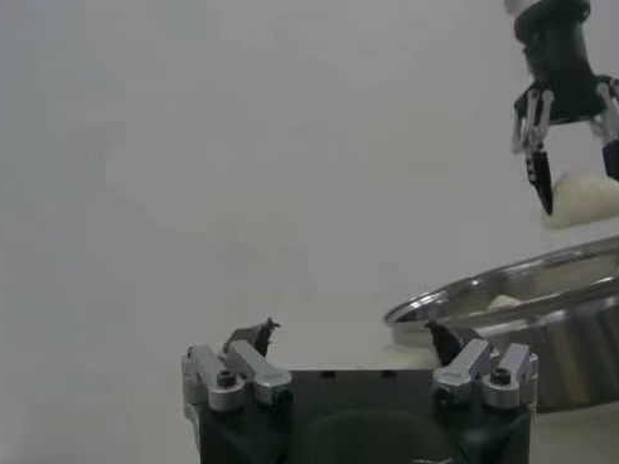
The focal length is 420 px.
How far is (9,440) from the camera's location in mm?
618

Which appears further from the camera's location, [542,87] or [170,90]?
[170,90]

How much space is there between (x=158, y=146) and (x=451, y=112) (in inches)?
22.03

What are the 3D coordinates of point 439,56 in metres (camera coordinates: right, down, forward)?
(0.266, -0.359, 0.832)

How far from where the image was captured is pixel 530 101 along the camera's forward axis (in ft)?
1.21

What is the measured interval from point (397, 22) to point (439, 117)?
0.21 meters

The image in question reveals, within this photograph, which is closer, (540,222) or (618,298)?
(618,298)

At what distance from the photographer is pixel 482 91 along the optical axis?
2.739ft

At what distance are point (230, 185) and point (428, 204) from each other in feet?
1.21

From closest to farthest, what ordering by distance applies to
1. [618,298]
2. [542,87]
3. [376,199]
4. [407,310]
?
1. [618,298]
2. [542,87]
3. [407,310]
4. [376,199]

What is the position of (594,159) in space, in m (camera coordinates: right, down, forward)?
(0.615, -0.156, 0.859)

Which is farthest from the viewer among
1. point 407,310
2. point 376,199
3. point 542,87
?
point 376,199

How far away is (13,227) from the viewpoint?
0.66 metres

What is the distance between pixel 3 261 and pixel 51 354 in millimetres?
159

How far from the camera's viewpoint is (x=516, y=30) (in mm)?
393

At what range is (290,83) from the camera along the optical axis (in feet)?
2.54

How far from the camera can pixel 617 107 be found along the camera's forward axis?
13.82 inches

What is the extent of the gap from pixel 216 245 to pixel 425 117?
0.47 m

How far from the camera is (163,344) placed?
2.205 ft

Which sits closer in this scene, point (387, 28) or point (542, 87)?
point (542, 87)

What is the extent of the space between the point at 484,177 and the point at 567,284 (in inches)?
15.69

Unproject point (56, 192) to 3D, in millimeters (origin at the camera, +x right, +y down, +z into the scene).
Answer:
(-401, -63, 674)

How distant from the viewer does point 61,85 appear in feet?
2.29
